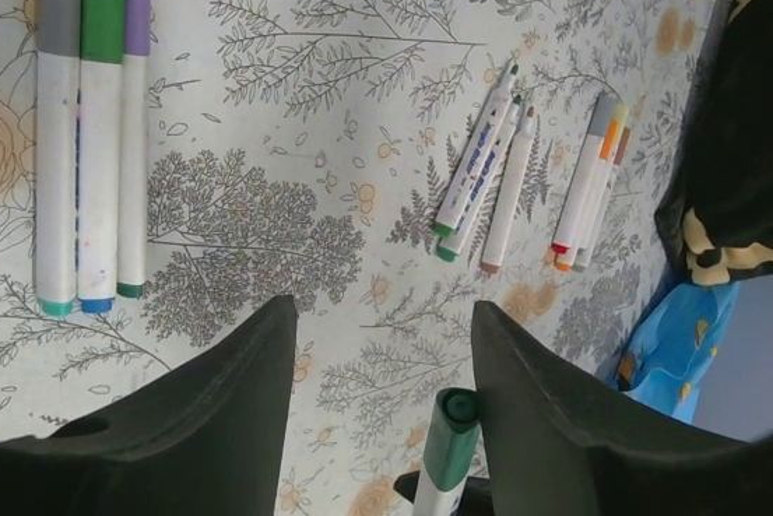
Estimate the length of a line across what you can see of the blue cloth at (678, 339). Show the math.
Actual span ≈ 8.7 cm
Edges: (639, 325), (716, 354)
Span in pixels = sqrt((716 - 639)^2 + (354 - 325)^2) = 82 px
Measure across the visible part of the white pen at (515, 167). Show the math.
Actual span ≈ 11.2 cm
Edges: (488, 273), (531, 106)
Span in pixels = sqrt((531 - 488)^2 + (273 - 106)^2) = 172 px
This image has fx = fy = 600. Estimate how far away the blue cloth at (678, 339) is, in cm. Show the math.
Distance = focal length * actual span / span in pixels = 600 * 8.7 / 82 = 63.7 cm
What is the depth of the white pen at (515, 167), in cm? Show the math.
Distance = focal length * actual span / span in pixels = 600 * 11.2 / 172 = 39.1 cm
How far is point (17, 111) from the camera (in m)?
0.197
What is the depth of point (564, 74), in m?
0.410
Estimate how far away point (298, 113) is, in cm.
27.3
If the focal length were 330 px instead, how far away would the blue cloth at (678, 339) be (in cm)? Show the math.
Distance = focal length * actual span / span in pixels = 330 * 8.7 / 82 = 35.0 cm
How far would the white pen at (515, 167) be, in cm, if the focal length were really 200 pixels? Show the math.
Distance = focal length * actual span / span in pixels = 200 * 11.2 / 172 = 13.0 cm
